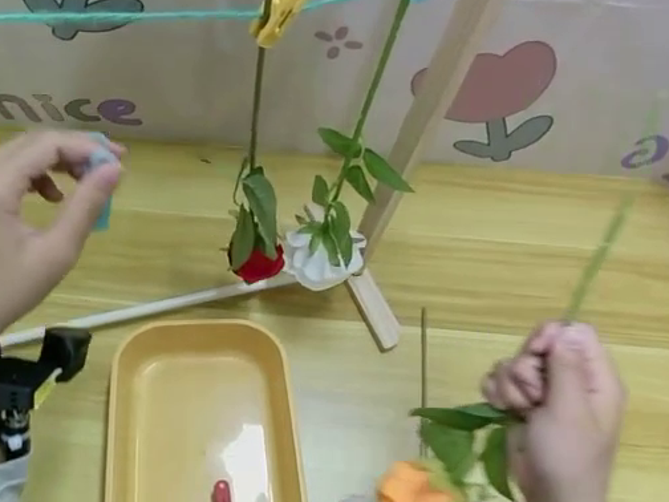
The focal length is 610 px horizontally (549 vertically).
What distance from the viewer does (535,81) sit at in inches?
27.66

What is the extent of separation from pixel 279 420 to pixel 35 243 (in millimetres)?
382

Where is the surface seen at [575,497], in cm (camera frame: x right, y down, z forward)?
(12.7, 14.7, 36.2)

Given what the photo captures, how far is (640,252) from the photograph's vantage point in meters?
0.820

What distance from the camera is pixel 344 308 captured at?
690 mm

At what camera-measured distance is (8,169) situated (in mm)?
243

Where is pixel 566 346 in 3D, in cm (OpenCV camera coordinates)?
(13.1, 6.0, 38.0)

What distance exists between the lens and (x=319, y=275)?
0.579 m

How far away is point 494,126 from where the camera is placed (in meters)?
0.776

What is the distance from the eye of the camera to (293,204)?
34.57 inches

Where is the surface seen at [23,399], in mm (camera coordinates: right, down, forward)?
(-155, 83, 286)

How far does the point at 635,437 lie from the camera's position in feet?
2.167

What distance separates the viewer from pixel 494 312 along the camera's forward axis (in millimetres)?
716

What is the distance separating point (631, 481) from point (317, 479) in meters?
0.289
